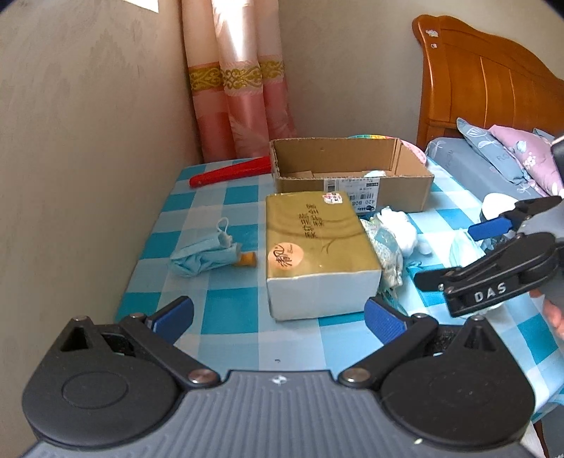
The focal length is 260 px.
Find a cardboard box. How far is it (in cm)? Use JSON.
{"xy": [324, 269], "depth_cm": 20.6}
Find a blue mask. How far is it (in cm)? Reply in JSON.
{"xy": [216, 250], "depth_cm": 27.1}
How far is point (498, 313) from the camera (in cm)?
20.3
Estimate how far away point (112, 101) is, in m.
0.25
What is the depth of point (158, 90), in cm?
39.4
